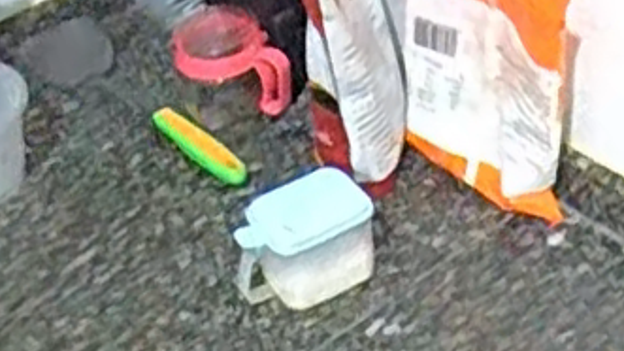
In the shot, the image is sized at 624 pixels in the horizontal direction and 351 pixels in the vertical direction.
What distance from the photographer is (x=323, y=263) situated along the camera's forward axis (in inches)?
32.45

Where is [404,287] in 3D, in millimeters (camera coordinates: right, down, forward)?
(71, 86, 839)

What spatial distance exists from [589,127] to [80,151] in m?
0.470

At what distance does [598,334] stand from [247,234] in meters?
0.263

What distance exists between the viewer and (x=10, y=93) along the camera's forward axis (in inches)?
38.34

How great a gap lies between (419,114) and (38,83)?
1.347 ft

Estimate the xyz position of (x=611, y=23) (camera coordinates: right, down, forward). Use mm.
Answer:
(218, -110, 791)

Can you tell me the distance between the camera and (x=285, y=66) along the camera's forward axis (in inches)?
36.62

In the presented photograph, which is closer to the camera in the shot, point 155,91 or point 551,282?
point 551,282

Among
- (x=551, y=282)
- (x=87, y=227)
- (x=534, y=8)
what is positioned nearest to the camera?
(x=534, y=8)

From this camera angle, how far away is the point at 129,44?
113.2 centimetres

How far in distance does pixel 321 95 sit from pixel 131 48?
34.5cm

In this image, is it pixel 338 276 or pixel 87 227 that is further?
pixel 87 227

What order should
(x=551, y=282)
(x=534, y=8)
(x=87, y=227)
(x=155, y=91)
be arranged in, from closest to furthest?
(x=534, y=8) < (x=551, y=282) < (x=87, y=227) < (x=155, y=91)

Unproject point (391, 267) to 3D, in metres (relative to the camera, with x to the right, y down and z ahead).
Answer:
(0.062, 0.071, 0.855)

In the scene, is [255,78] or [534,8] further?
[255,78]

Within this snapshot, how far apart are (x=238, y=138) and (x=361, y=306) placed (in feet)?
0.784

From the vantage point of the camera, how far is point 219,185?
96.3 centimetres

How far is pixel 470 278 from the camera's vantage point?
837 mm

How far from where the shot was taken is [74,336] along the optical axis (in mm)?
853

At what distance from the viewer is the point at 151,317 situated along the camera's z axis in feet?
2.824

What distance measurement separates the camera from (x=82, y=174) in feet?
3.293

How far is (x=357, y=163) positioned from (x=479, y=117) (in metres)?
0.104
